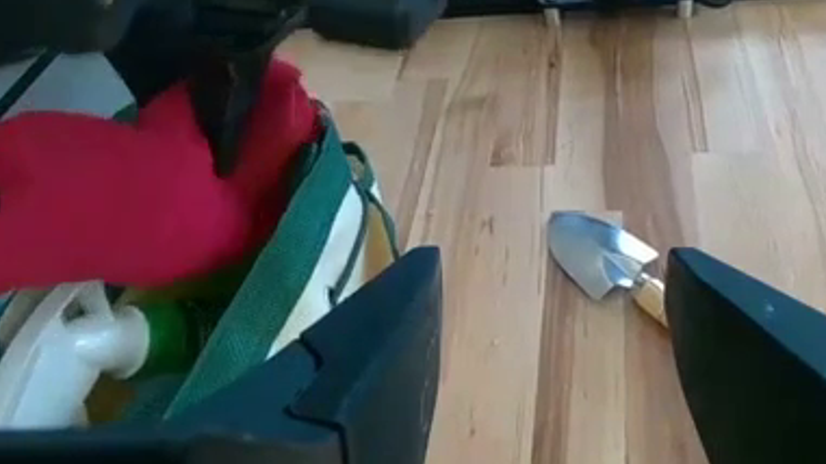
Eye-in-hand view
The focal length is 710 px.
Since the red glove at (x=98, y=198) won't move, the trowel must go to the left in the image to meet it.
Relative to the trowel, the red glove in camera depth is closer.
